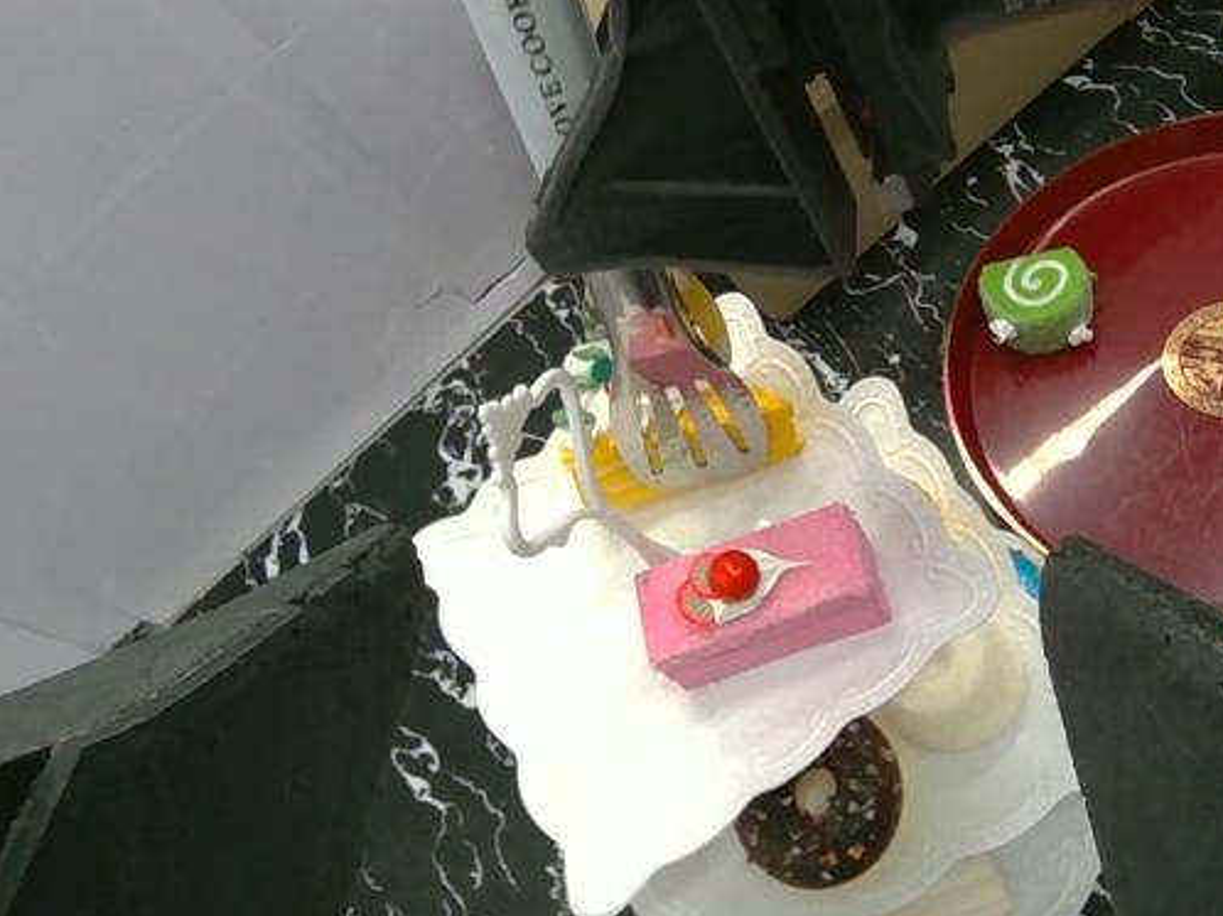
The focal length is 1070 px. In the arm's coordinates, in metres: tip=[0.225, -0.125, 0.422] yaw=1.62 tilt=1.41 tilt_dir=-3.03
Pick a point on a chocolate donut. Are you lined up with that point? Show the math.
Chocolate donut: pixel (819, 826)
Where the gripper would land if it went straight down: (1006, 831)
Offset right in the picture ≈ -0.063 m
Offset up in the picture ≈ 0.003 m
Picture right, in the arm's axes = (cos(yaw), sin(yaw)) = (cos(1.62), sin(1.62)) = (-0.049, 0.999)
Picture up, in the arm's axes = (-sin(yaw), cos(yaw)) = (-0.999, -0.049)
Move = offset right × picture right + offset up × picture up = -0.063 × (-0.049, 0.999) + 0.003 × (-0.999, -0.049) = (0.000, -0.063) m
Goal = tip + move = (0.225, -0.125) + (0.000, -0.063) = (0.225, -0.188) m
Distance to move = √(0.000² + (-0.063)²) = 0.063 m
Lined up (within 0.02 m)? 0.063 ≥ 0.02, so no
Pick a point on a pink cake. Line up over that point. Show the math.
Pink cake: pixel (767, 595)
Where the gripper would land if it went straight down: (1006, 831)
Offset right in the picture ≈ -0.039 m
Offset up in the picture ≈ 0.044 m
Picture right, in the arm's axes = (cos(yaw), sin(yaw)) = (cos(1.62), sin(1.62)) = (-0.049, 0.999)
Picture up, in the arm's axes = (-sin(yaw), cos(yaw)) = (-0.999, -0.049)
Move = offset right × picture right + offset up × picture up = -0.039 × (-0.049, 0.999) + 0.044 × (-0.999, -0.049) = (-0.042, -0.041) m
Goal = tip + move = (0.225, -0.125) + (-0.042, -0.041) = (0.183, -0.166) m
Distance to move = √((-0.042)² + (-0.041)²) = 0.059 m
Lined up before moving (within 0.02 m)? 0.059 ≥ 0.02, so no
